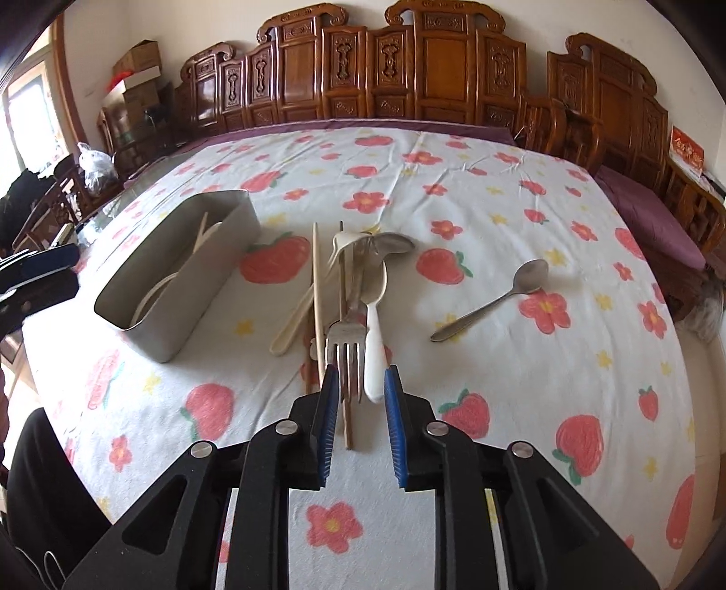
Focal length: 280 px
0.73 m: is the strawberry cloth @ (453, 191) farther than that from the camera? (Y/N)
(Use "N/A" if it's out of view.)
N

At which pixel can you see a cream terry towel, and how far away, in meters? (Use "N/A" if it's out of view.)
N/A

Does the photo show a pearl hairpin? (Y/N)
N

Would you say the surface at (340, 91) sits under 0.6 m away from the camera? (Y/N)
N

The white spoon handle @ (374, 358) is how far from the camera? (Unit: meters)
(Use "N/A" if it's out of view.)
0.165 m

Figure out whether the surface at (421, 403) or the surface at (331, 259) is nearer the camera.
the surface at (421, 403)

